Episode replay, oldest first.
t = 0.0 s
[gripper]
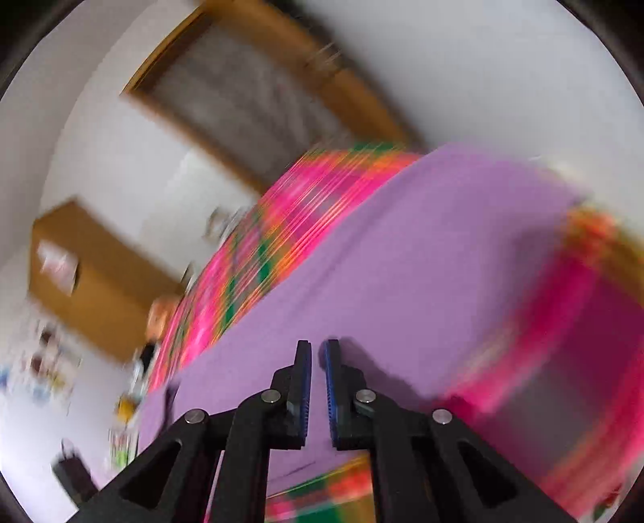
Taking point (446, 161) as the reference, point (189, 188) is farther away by 1336 mm.
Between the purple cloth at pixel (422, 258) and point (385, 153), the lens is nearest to the purple cloth at pixel (422, 258).
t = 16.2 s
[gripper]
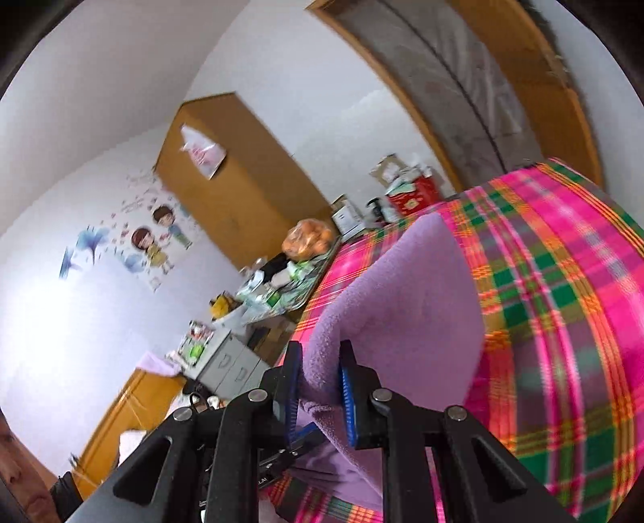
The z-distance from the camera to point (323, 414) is 98 mm.
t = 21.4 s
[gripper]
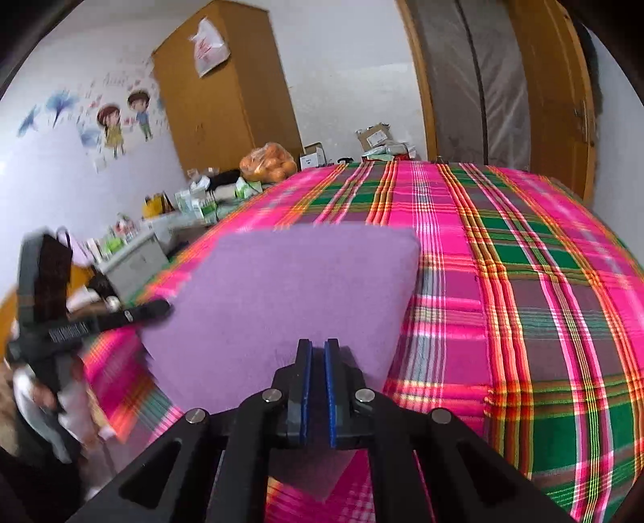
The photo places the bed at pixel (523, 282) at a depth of 171 mm.
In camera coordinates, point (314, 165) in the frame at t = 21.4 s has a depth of 1642 mm.
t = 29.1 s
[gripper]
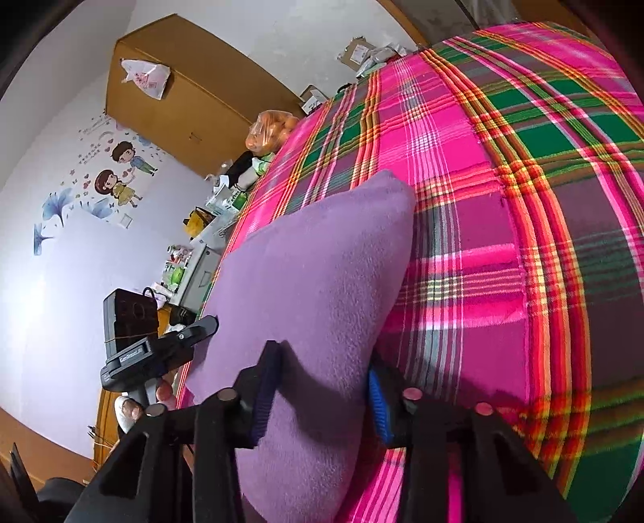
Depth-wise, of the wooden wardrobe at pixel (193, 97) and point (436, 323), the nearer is point (436, 323).
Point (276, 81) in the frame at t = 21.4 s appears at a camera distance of 1290 mm.
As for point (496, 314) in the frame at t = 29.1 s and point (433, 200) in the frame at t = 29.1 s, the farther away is point (433, 200) in the frame at t = 29.1 s.
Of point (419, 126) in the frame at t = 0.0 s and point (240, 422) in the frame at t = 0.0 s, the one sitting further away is point (419, 126) in the frame at t = 0.0 s.
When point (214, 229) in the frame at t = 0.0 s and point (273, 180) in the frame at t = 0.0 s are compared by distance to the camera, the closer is point (214, 229) in the frame at t = 0.0 s.
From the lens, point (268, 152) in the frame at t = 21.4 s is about 1120 mm away.
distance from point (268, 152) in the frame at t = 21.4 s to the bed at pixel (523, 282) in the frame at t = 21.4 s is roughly 1239 mm
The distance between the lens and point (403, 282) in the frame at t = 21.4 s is 158 mm.
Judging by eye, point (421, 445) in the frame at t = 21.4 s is 61 mm from the camera.
